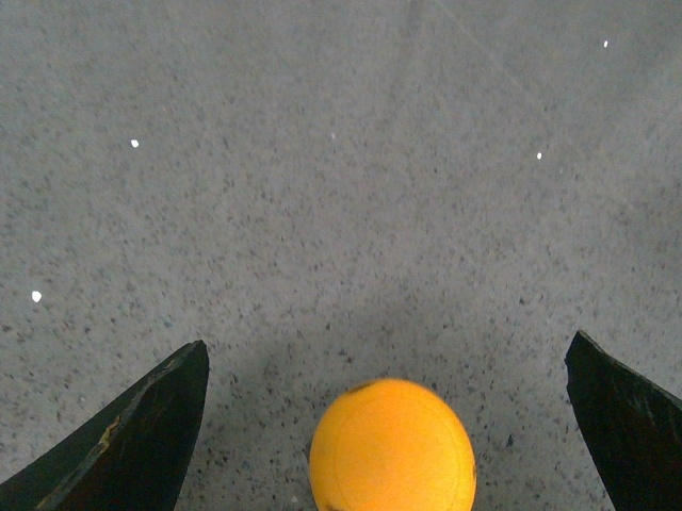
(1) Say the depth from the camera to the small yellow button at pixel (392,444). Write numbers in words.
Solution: Four inches
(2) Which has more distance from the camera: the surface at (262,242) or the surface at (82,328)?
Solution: The surface at (262,242)
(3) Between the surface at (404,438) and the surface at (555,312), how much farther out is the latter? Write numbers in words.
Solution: Five inches
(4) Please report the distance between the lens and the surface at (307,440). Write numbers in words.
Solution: Six inches
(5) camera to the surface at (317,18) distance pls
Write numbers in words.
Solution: Fourteen inches
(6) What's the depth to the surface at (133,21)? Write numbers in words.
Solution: Thirteen inches
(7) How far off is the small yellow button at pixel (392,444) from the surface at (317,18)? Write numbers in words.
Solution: Fourteen inches
